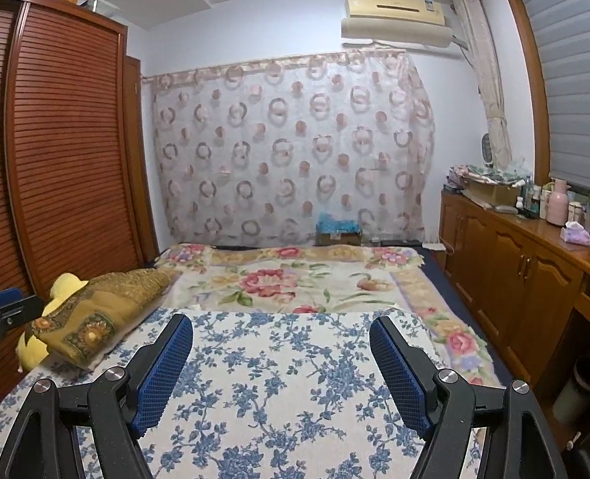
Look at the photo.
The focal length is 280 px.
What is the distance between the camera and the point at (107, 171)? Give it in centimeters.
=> 108.9 centimeters
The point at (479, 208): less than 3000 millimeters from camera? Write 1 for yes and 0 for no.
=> 1
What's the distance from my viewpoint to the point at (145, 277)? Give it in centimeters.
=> 53.2 centimeters
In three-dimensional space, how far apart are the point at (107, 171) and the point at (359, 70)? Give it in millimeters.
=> 1834 millimeters
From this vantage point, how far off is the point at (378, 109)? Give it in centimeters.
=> 187.3 centimeters
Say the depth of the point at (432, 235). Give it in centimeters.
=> 213.2 centimeters
